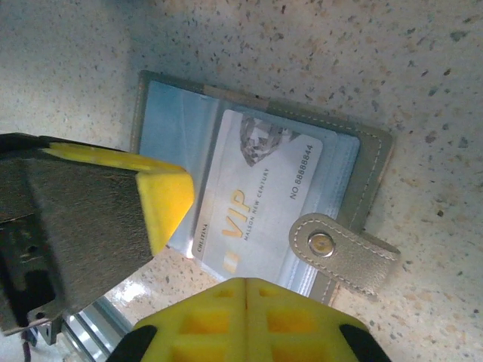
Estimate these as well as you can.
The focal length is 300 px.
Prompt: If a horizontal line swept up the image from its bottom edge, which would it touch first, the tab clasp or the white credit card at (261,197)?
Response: the tab clasp

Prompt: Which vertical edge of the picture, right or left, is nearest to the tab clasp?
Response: right

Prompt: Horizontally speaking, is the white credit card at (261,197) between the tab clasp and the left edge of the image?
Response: yes

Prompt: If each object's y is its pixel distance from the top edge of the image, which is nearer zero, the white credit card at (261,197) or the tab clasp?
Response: the white credit card

